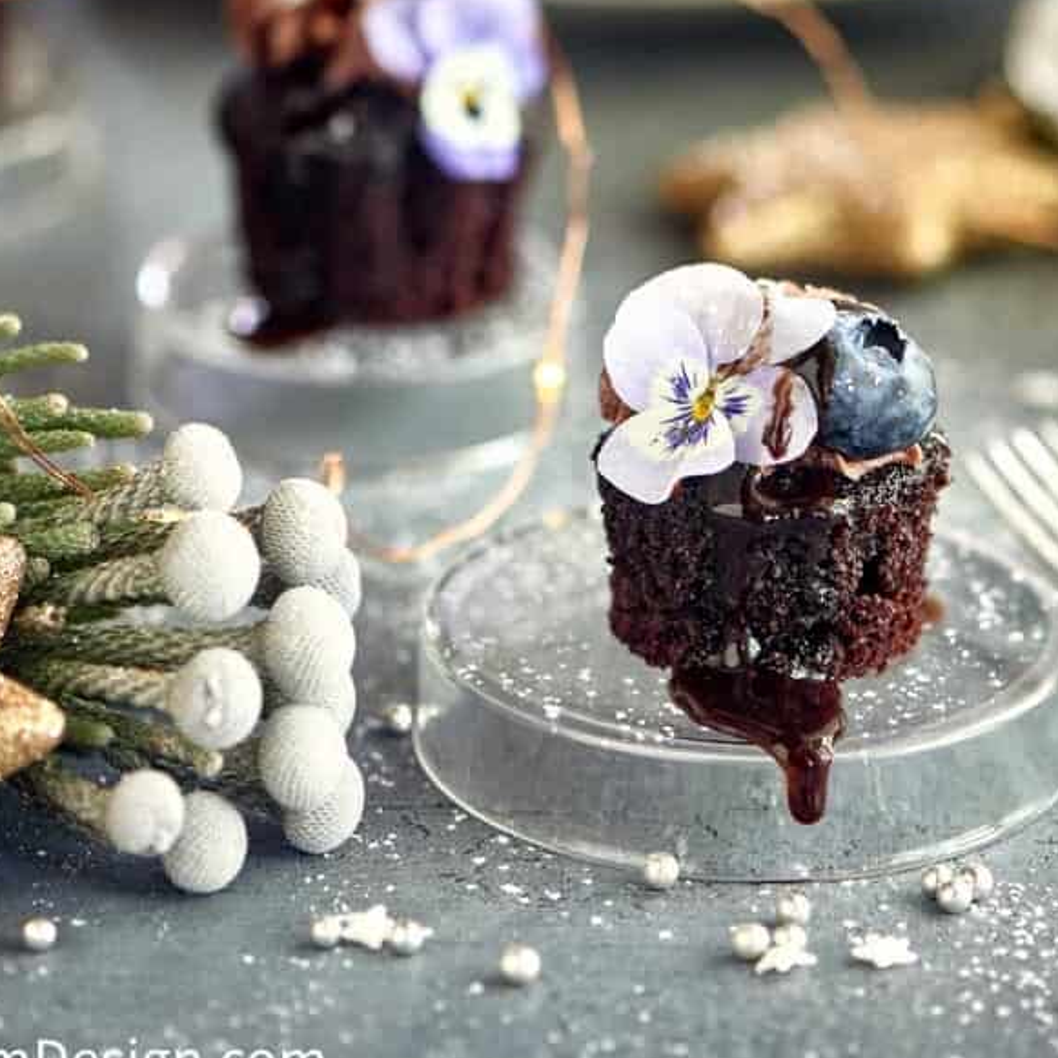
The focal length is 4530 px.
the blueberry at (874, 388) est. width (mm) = 15
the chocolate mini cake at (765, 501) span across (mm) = 35
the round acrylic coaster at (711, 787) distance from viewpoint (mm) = 462
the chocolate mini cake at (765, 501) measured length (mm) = 56
